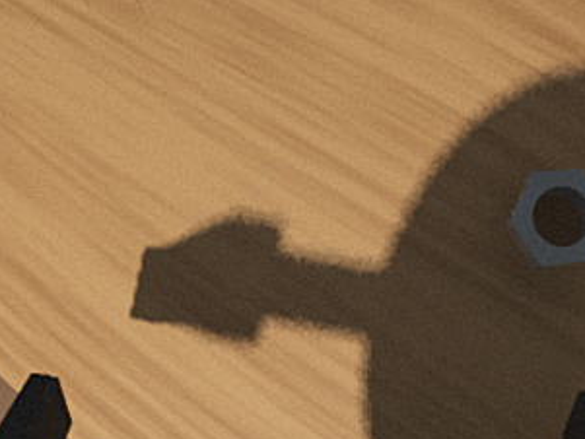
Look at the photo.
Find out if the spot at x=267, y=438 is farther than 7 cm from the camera Yes
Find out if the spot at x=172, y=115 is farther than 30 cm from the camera No
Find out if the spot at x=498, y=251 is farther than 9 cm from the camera Yes
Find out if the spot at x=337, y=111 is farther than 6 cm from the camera Yes
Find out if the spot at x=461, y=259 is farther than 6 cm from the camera Yes
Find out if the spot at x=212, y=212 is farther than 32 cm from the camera No
